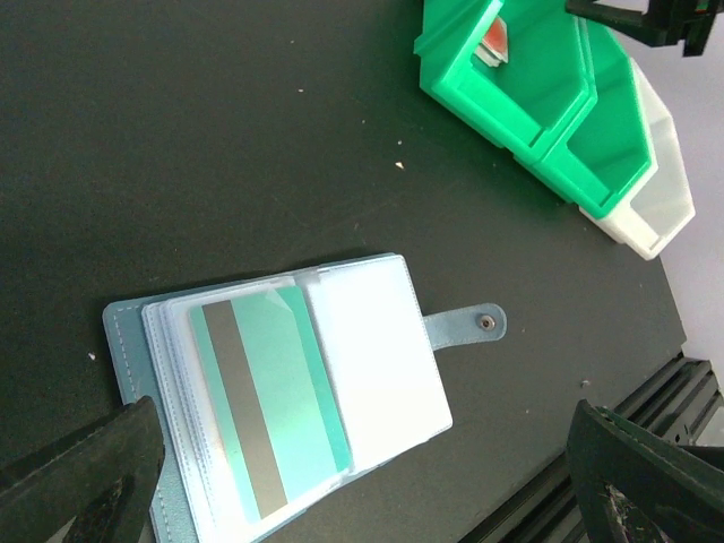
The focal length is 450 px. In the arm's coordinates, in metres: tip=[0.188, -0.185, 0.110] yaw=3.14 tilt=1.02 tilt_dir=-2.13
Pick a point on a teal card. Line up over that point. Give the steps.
Teal card: pixel (265, 372)
Where the gripper would land: (203, 432)
Offset right in the picture ≈ 0.023 m
Offset up in the picture ≈ 0.024 m
Picture right, in the arm's axes = (cos(yaw), sin(yaw)) = (cos(3.14), sin(3.14)) = (-1.000, 0.002)
Picture up, in the arm's axes = (-sin(yaw), cos(yaw)) = (-0.002, -1.000)
Move = offset right × picture right + offset up × picture up = 0.023 × (-1.000, 0.002) + 0.024 × (-0.002, -1.000) = (-0.023, -0.024) m
Target = tip + move = (0.188, -0.185) + (-0.023, -0.024) = (0.165, -0.209) m
Length of the move = √((-0.023)² + (-0.024)²) = 0.033 m
Already lined up (within 0.02 m)? 0.033 ≥ 0.02, so no
